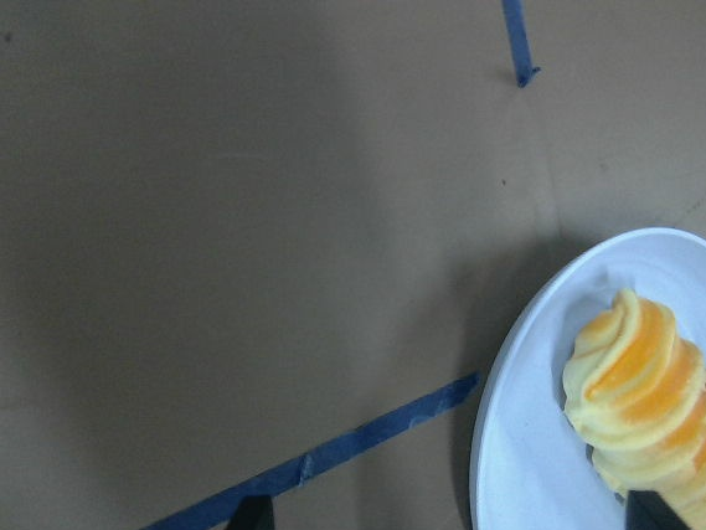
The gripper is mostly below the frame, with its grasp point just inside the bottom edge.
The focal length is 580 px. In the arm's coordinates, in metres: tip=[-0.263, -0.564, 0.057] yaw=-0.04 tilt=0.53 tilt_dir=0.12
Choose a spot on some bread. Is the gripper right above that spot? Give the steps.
Bread: pixel (643, 402)
Where the gripper would land: (353, 452)
Error right in the picture ≈ 0.106 m
Error up in the picture ≈ 0.014 m
Picture right, in the arm's axes = (cos(yaw), sin(yaw)) = (cos(-0.04), sin(-0.04)) = (0.999, -0.040)
Picture up, in the arm's axes = (-sin(yaw), cos(yaw)) = (0.040, 0.999)
Move = error right * picture right + error up * picture up = 0.106 * (0.999, -0.040) + 0.014 * (0.040, 0.999) = (0.106, 0.010) m
New position = tip + move = (-0.263, -0.564) + (0.106, 0.010) = (-0.157, -0.554) m
Distance to move = sqrt(0.106^2 + 0.010^2) = 0.106 m
Lined up (within 0.02 m)? 0.106 >= 0.02, so no
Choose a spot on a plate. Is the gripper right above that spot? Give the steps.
Plate: pixel (547, 520)
Where the gripper would land: (353, 452)
Error right in the picture ≈ 0.095 m
Error up in the picture ≈ -0.045 m
Picture right, in the arm's axes = (cos(yaw), sin(yaw)) = (cos(-0.04), sin(-0.04)) = (0.999, -0.040)
Picture up, in the arm's axes = (-sin(yaw), cos(yaw)) = (0.040, 0.999)
Move = error right * picture right + error up * picture up = 0.095 * (0.999, -0.040) + (-0.045) * (0.040, 0.999) = (0.093, -0.049) m
New position = tip + move = (-0.263, -0.564) + (0.093, -0.049) = (-0.170, -0.613) m
Distance to move = sqrt(0.093^2 + (-0.049)^2) = 0.105 m
Lined up (within 0.02 m)? 0.105 >= 0.02, so no
